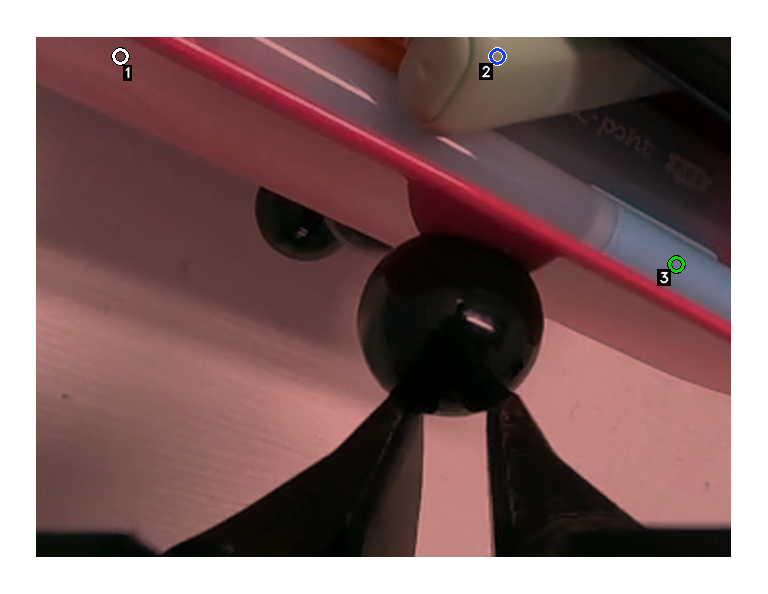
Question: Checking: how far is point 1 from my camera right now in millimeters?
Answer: 107 mm

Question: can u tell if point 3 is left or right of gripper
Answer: Right

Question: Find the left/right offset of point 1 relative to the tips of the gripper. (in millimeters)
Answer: Left by 45 mm

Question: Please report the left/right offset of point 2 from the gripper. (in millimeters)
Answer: Right by 7 mm

